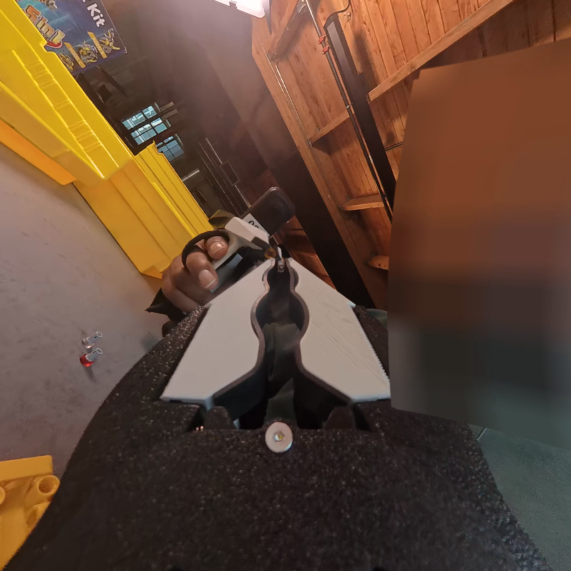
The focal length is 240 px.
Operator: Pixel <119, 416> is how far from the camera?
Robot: I'd say 59 millimeters.
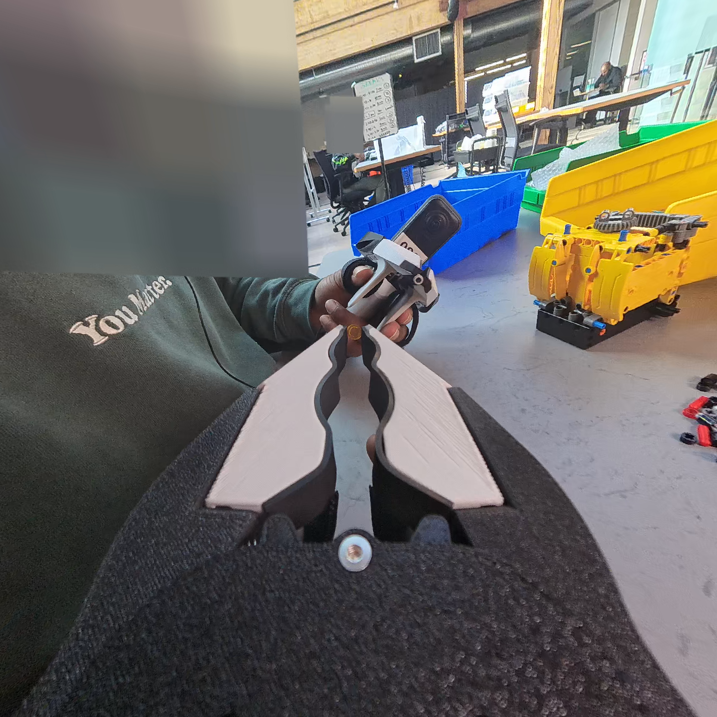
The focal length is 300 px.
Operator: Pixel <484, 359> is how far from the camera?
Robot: I'd say 313 millimeters.
